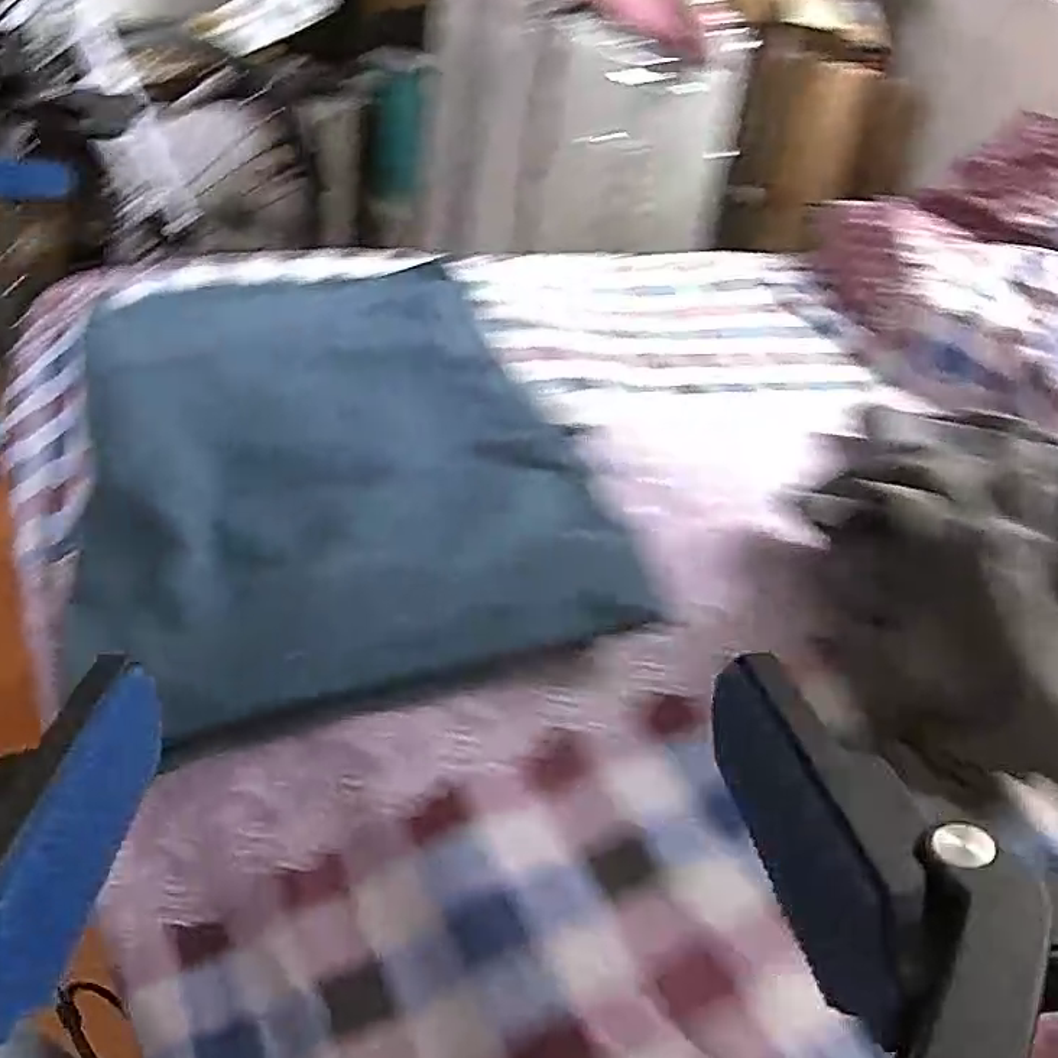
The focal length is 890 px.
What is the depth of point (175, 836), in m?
0.289
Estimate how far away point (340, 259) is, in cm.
73.1
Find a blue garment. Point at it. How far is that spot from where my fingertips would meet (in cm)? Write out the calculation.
Where the fingertips would meet: at (448, 674), depth ≈ 12.9 cm
Blue garment: at (331, 510), depth ≈ 39.0 cm
Forward = object depth - fingertip depth = 39.0 - 12.9 = 26.1 cm
Right of the fingertips ≈ -4.9 cm
Down from the fingertips ≈ -0.1 cm
Straight-line distance = √(forward² + right² + down²) = √(26.1² + (-4.9)² + (-0.1)²) = 26.6 cm
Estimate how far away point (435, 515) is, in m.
0.384
